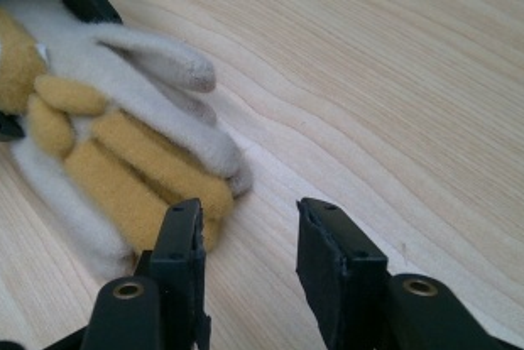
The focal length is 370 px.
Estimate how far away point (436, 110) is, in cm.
18.5
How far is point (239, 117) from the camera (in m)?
0.192
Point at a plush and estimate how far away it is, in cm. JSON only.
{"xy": [124, 151], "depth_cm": 15.2}
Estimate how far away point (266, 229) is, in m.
0.164
